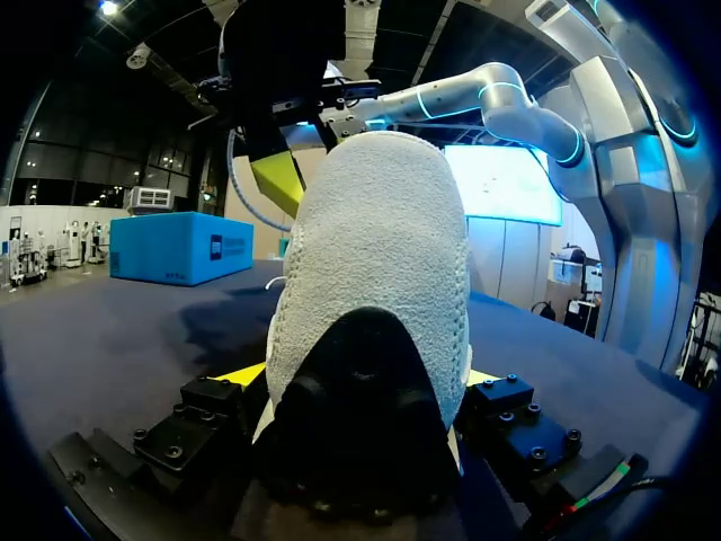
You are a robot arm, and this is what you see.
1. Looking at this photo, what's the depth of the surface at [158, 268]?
From the viewpoint of this photo, the surface at [158, 268] is 0.354 m away.
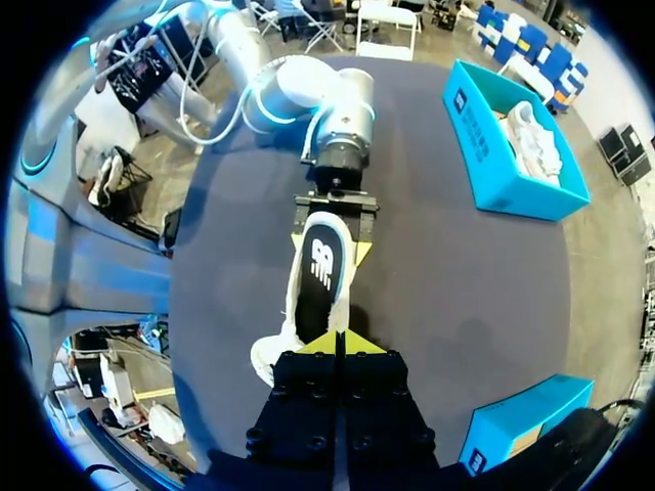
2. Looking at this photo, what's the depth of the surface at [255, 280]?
From the viewpoint of this photo, the surface at [255, 280] is 0.355 m away.
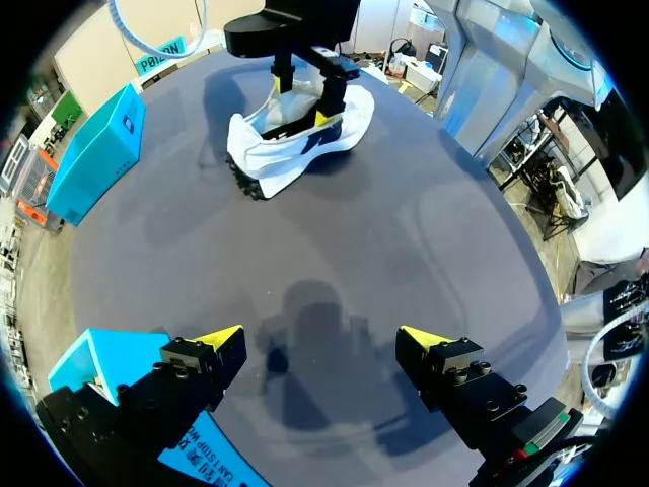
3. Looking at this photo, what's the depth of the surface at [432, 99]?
From the viewpoint of this photo, the surface at [432, 99] is 1.645 m away.
